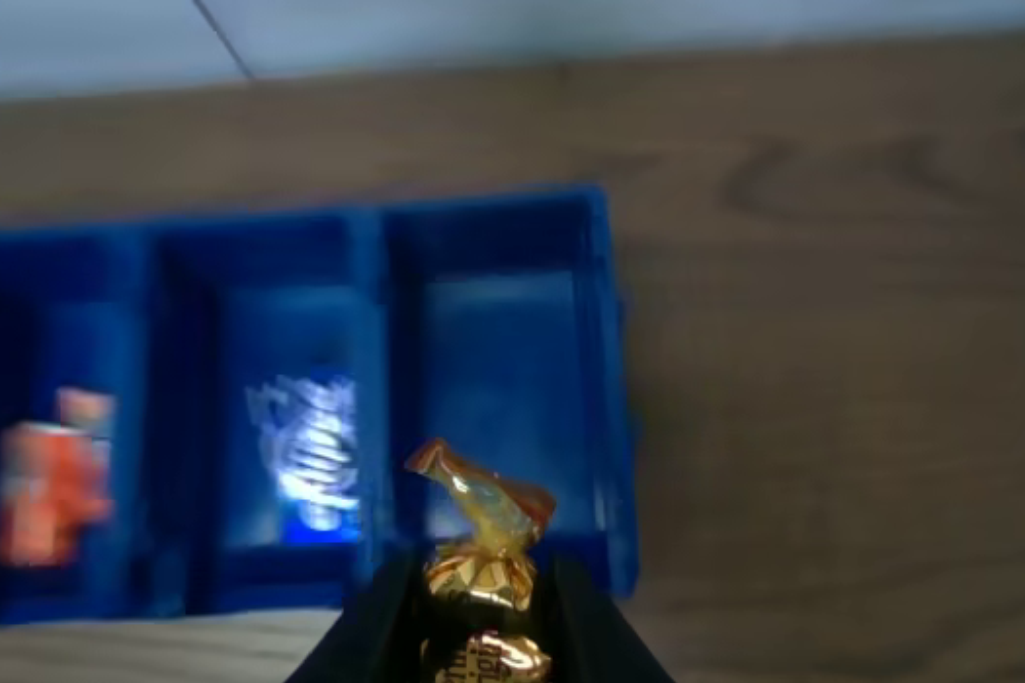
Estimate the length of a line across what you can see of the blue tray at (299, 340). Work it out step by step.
Actual size: about 17.3 cm
Opposite edges: (237, 218), (256, 608)
Size in pixels = sqrt((256 - 237)^2 + (608 - 218)^2) = 390 px
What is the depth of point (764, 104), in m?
0.365
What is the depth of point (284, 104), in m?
0.377
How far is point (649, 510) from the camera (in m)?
0.316
